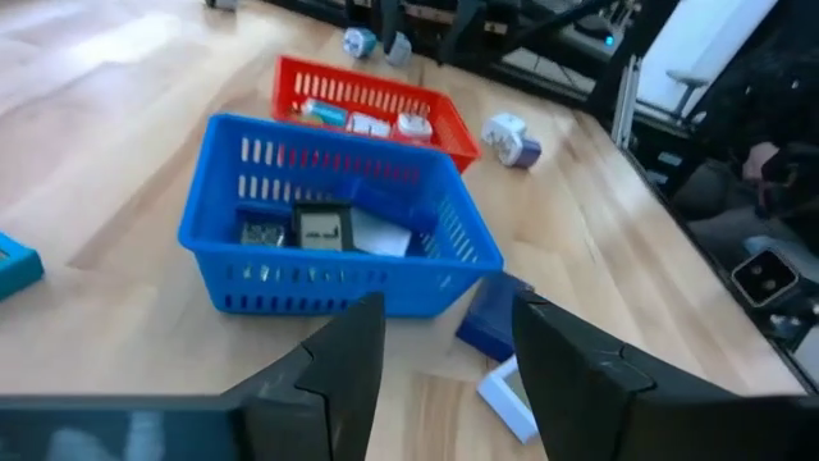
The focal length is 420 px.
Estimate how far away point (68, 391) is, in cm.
16.2
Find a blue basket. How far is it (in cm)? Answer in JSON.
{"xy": [271, 161], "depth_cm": 26.2}
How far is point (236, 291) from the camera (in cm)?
19.4
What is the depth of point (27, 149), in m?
0.25
